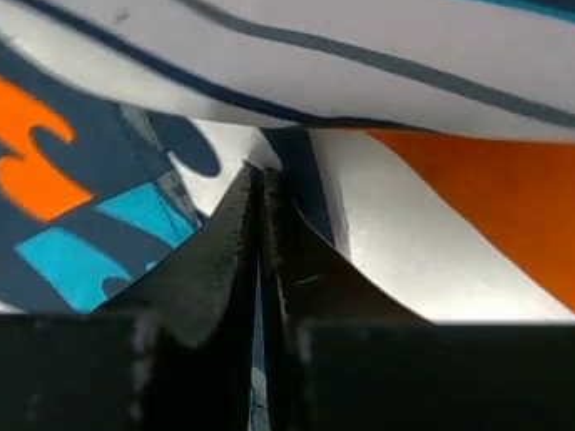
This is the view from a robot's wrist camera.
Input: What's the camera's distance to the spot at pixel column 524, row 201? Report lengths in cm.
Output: 15.3 centimeters.
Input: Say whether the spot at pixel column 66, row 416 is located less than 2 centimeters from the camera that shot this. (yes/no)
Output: No.
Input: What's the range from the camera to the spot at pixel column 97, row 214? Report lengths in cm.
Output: 17.7 centimeters.
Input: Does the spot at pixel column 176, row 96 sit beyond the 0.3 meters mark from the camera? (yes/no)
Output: No.
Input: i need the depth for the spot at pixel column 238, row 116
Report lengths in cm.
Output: 15.4 centimeters.
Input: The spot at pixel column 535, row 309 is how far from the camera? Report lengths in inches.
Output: 6.4 inches.
